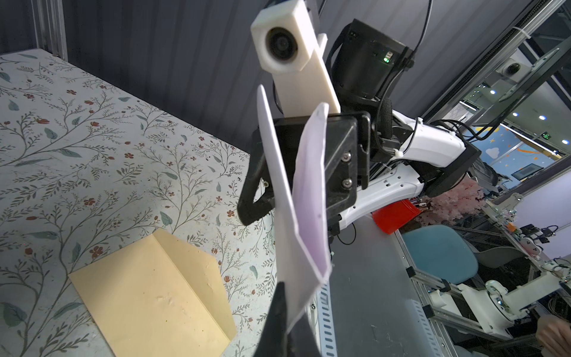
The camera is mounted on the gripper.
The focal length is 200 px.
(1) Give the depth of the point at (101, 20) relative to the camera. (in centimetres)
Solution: 51.2 cm
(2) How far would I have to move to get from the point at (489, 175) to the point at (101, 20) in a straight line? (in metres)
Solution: 1.292 m
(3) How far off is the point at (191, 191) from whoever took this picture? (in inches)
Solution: 18.3 in
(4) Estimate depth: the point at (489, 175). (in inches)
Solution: 28.7 in
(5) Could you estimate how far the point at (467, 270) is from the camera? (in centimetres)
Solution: 113.5 cm
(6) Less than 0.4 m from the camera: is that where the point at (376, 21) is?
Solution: no
